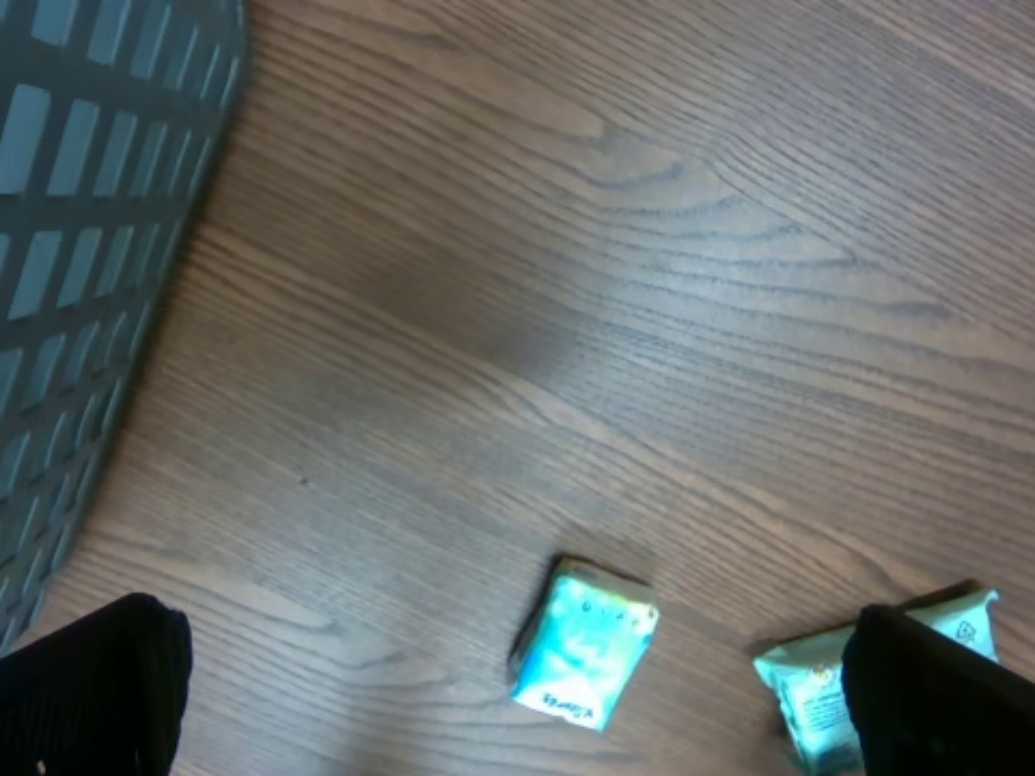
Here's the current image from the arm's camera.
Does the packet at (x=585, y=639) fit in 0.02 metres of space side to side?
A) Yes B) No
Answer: B) No
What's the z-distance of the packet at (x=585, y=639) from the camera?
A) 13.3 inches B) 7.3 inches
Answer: A) 13.3 inches
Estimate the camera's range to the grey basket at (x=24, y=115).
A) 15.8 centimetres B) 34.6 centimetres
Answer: A) 15.8 centimetres
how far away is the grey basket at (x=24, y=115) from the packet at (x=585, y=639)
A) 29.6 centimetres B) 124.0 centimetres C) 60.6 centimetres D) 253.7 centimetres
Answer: A) 29.6 centimetres
